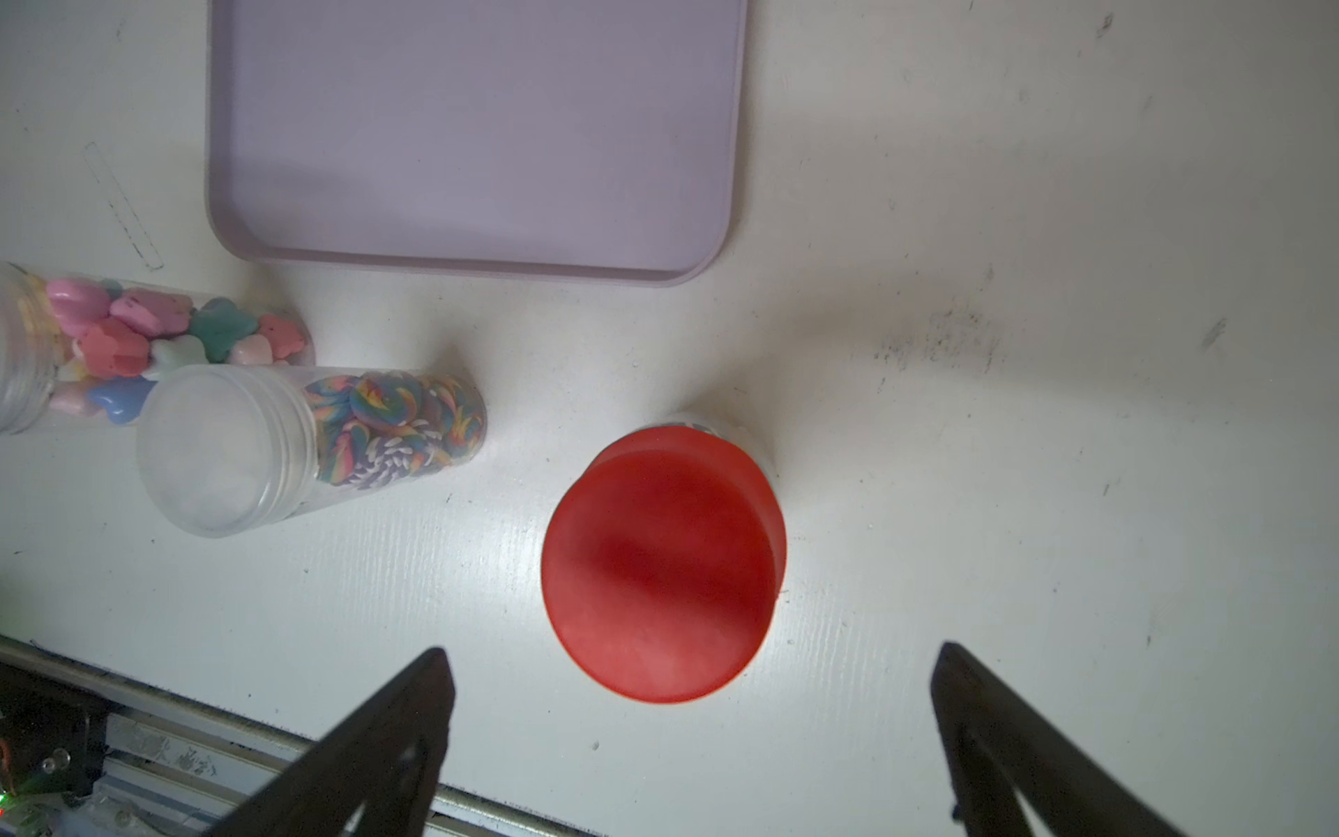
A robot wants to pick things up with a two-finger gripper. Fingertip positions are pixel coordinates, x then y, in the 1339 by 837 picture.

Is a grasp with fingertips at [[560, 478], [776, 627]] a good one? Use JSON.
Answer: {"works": true}

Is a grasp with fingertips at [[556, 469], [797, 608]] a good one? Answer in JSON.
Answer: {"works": true}

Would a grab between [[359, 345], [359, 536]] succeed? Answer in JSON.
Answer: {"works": false, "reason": "slips"}

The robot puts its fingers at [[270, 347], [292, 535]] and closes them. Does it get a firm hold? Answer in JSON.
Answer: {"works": true}

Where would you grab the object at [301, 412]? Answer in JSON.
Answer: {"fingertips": [[280, 338], [309, 542]]}

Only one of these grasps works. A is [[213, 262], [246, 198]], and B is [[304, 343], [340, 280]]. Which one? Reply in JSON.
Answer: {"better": "A", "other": "finger_hits_object"}

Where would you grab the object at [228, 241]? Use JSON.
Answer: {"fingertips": [[215, 266], [251, 207]]}

